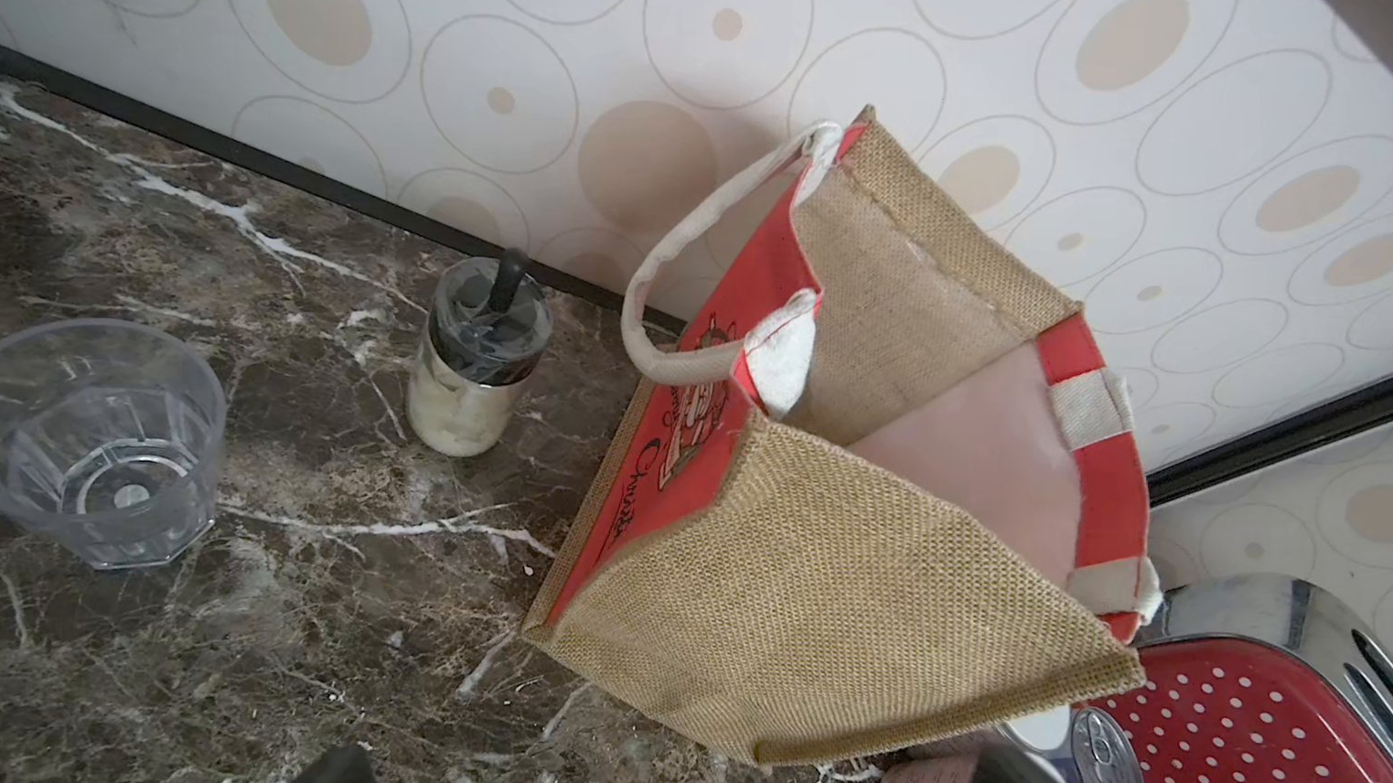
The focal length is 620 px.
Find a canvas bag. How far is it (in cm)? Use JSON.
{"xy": [784, 600], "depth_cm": 27.1}
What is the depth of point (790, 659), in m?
0.288
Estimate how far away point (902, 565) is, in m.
0.246
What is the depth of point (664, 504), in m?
0.260
